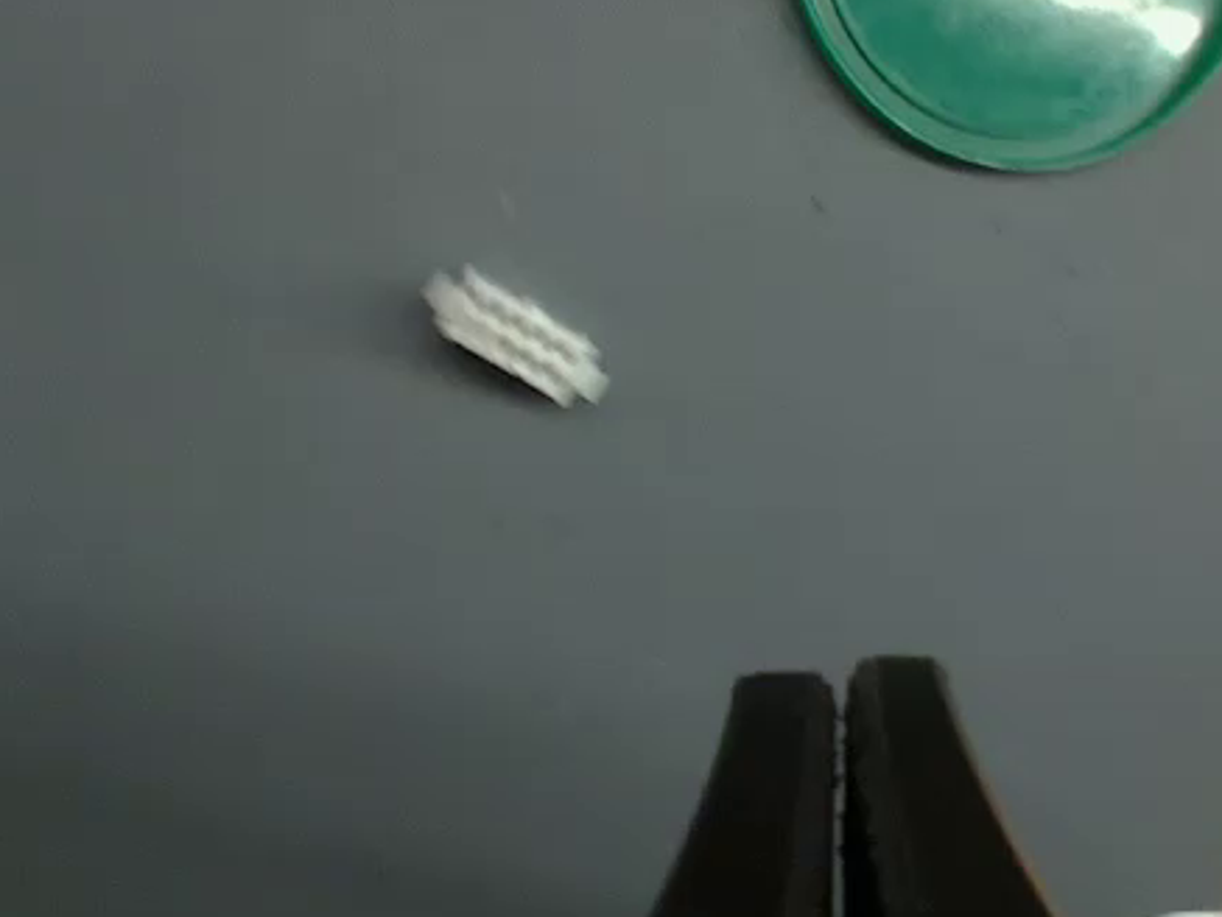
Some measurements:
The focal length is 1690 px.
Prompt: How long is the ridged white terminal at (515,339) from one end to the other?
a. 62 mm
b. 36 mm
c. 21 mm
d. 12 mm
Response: b.

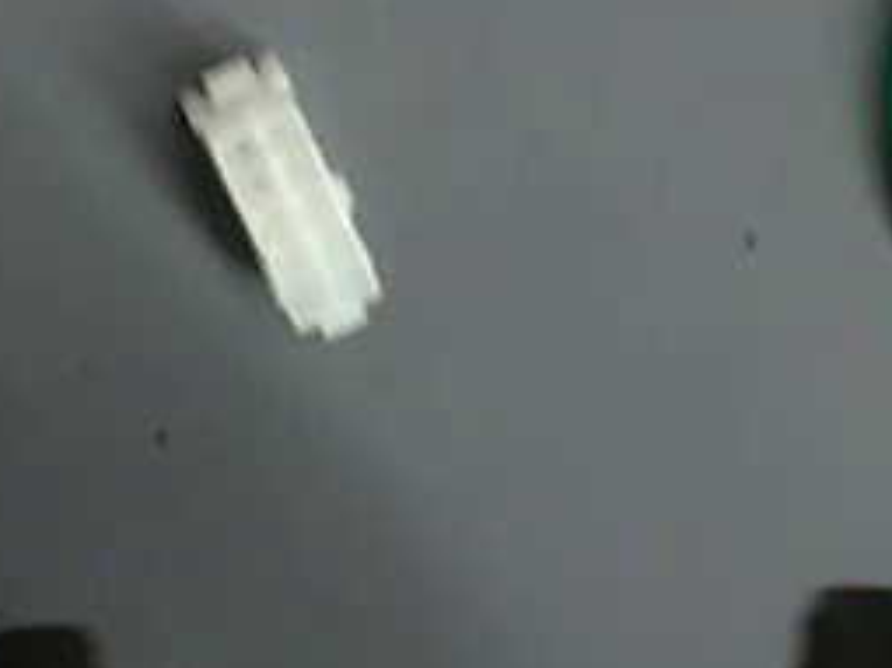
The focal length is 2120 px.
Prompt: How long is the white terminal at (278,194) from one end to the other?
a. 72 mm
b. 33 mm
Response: b.

